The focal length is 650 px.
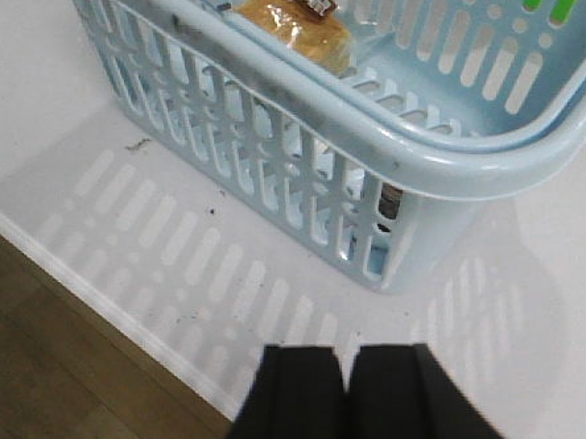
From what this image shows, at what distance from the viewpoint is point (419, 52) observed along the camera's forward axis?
18.72 inches

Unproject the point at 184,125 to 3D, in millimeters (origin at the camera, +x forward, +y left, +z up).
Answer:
(398, 65, 57)

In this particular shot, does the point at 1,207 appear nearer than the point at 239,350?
No

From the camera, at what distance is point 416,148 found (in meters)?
0.230

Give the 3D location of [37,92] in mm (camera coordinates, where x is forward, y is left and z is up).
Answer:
(479, 181, 90)

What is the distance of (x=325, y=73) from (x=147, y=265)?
8.23 inches

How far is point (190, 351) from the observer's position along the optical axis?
1.252 feet

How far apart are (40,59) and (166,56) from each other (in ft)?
0.656

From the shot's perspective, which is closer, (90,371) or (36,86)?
(36,86)

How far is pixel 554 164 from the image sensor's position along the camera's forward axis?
0.791 feet

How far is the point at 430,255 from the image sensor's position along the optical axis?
345mm

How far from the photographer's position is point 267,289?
40.3 centimetres

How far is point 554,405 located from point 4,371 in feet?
3.631

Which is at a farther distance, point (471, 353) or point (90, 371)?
point (90, 371)

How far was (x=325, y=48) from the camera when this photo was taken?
44.3 centimetres

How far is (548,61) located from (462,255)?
134mm

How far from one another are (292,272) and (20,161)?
0.646ft

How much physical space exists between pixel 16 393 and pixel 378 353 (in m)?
1.244

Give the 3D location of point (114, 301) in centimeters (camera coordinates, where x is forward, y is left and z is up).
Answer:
(39.6, 10.6, -4.9)

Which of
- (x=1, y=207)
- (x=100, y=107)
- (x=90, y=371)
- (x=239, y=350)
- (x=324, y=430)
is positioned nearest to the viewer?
(x=324, y=430)

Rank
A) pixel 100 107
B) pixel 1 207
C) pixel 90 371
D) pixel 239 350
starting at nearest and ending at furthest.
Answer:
pixel 239 350 → pixel 1 207 → pixel 100 107 → pixel 90 371

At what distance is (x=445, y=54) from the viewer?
468 mm

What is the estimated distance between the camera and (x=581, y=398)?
0.374 m
